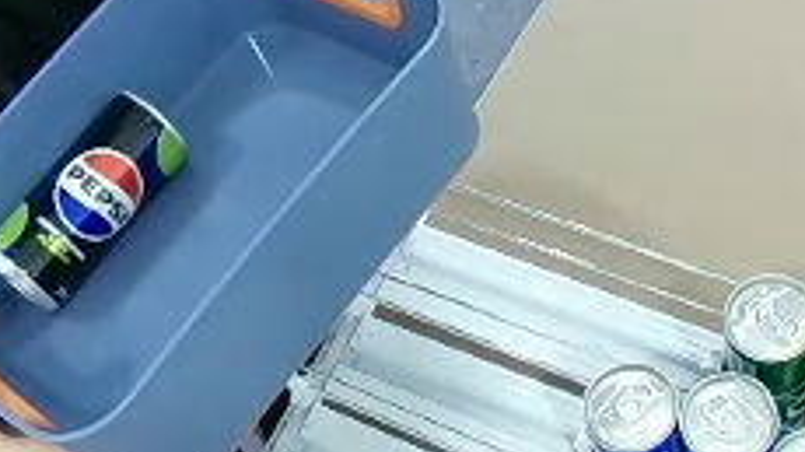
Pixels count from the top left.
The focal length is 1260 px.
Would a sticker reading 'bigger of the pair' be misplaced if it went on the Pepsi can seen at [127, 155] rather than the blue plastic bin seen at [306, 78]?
Yes
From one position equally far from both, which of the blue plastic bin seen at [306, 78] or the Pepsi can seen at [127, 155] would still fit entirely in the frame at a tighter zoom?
The Pepsi can
